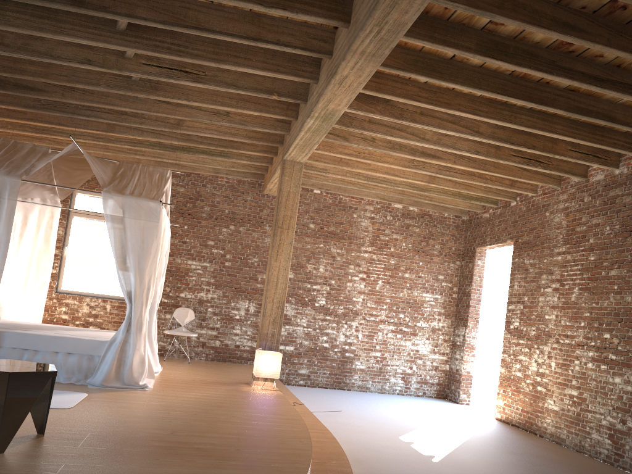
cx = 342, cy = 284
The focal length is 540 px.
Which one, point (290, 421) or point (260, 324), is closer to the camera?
point (290, 421)

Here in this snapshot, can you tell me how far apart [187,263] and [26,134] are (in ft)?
10.4

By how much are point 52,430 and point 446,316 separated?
26.8 ft

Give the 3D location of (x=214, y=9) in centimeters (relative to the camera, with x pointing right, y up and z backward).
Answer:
(-110, 233, -463)

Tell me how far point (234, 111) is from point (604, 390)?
18.7 feet

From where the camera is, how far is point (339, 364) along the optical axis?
10.3 meters

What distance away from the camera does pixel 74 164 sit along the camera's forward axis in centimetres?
703

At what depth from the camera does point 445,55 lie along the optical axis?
512 centimetres

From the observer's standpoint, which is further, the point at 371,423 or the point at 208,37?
the point at 371,423

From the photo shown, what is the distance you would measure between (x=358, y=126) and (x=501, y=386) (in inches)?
194

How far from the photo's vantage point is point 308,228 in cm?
1023

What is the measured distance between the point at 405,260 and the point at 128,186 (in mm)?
5764

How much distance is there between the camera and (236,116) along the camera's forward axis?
6.98 metres

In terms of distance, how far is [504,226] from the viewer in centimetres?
961

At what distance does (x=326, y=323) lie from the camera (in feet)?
33.7

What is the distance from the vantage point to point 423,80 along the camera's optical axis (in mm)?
5699

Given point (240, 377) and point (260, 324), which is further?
point (240, 377)

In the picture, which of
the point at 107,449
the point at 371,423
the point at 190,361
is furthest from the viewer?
the point at 190,361

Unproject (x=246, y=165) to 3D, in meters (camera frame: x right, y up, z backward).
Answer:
(-1.66, 2.04, -9.33)

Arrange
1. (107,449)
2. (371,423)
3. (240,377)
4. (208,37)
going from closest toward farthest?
(107,449)
(208,37)
(371,423)
(240,377)

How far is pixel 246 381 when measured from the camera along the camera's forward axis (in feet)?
25.3

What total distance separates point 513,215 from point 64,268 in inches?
303

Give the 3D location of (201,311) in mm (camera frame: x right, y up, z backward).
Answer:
(-2518, -497, -9689)
